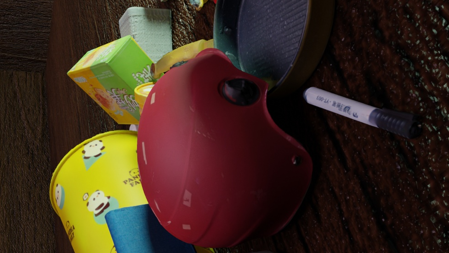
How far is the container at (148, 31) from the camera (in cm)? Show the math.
Opposite edges: (153, 8), (153, 63)
Real span ≈ 10.8 cm
Span in the image = 63 - 8 = 55 px
Focal length ≈ 420 px
Depth = focal length · real span / span in the image = 420 · 10.8 / 55 = 82.5 cm
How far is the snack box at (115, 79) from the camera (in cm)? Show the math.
Opposite edges: (75, 63), (138, 123)
Real span ≈ 16.5 cm
Span in the image = √((138 - 75)² + (123 - 63)²) = 87 px
Depth = focal length · real span / span in the image = 420 · 16.5 / 87 = 79.7 cm
